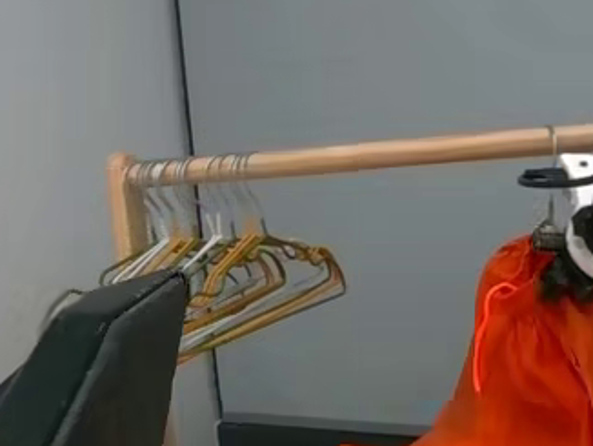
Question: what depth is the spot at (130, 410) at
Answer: 82 mm

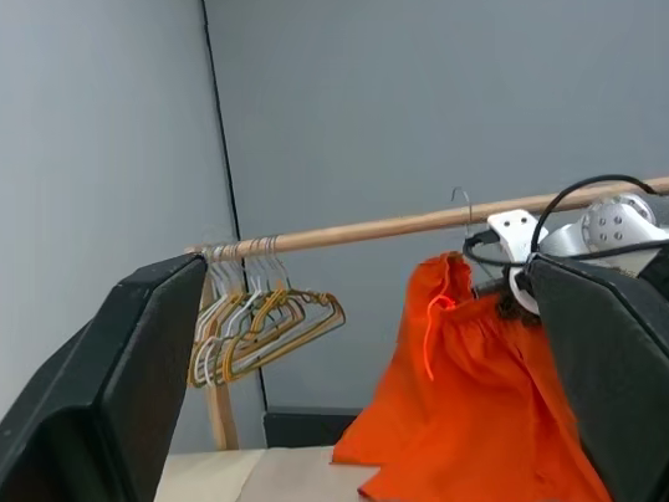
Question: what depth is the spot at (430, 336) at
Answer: 527 mm

